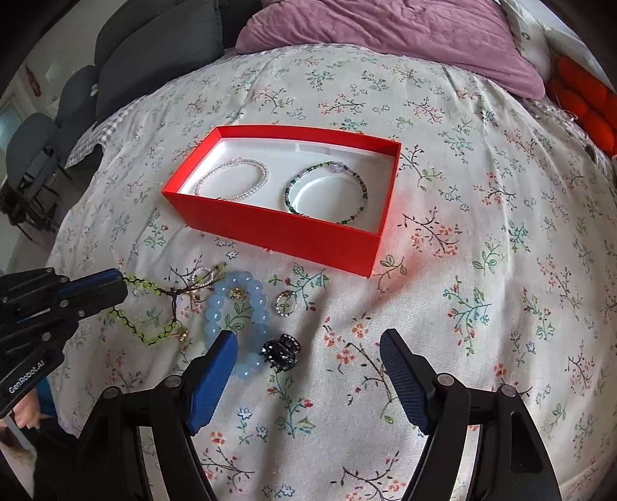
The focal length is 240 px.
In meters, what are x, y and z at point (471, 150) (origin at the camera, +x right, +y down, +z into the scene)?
(0.193, -0.144, 0.207)

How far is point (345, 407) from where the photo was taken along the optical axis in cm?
13.3

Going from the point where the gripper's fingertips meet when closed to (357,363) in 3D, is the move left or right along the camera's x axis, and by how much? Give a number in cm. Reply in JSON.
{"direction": "right", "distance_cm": 3.0}

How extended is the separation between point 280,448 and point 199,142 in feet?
1.167

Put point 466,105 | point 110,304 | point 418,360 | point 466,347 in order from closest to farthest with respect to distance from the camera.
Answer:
point 418,360
point 110,304
point 466,347
point 466,105

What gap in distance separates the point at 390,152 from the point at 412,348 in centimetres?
14.8

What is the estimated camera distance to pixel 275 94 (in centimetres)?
27.8

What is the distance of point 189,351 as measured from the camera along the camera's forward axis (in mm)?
164

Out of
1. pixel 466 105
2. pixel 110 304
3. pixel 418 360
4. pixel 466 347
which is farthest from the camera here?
pixel 466 105

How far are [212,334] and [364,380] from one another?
117 millimetres

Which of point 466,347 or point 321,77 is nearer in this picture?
point 466,347

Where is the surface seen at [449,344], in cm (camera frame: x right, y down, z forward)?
(9.8, 5.1, 14.0)

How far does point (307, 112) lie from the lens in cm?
26.2

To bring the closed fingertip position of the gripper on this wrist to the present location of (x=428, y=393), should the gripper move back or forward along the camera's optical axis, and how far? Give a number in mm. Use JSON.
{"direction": "back", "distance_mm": 64}

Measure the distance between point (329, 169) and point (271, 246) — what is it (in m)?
0.076

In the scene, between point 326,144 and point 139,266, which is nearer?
point 326,144

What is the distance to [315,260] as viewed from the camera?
0.581 feet

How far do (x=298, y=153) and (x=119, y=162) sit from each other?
457mm

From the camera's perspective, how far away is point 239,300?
176mm

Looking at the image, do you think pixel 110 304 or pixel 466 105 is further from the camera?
pixel 466 105

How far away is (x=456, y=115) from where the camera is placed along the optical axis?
22.6 centimetres

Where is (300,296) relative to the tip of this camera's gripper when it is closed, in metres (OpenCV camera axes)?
(-0.007, -0.018, 0.042)

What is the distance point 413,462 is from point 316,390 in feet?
0.283

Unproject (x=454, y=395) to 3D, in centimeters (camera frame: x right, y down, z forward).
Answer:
(4.9, 4.2, 6.1)

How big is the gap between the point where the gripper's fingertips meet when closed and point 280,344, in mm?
34

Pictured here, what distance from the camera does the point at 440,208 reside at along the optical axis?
189mm

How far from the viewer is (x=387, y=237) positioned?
0.605ft
